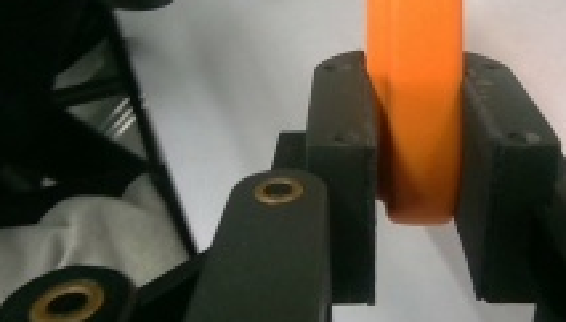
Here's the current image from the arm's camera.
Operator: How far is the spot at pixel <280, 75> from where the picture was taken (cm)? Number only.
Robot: 31.2
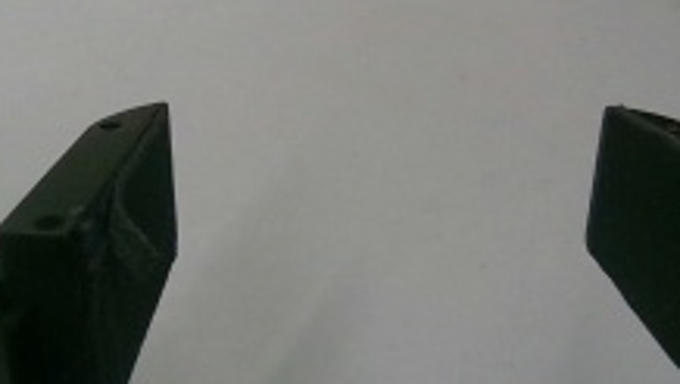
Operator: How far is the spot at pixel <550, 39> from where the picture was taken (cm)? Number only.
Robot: 27.9
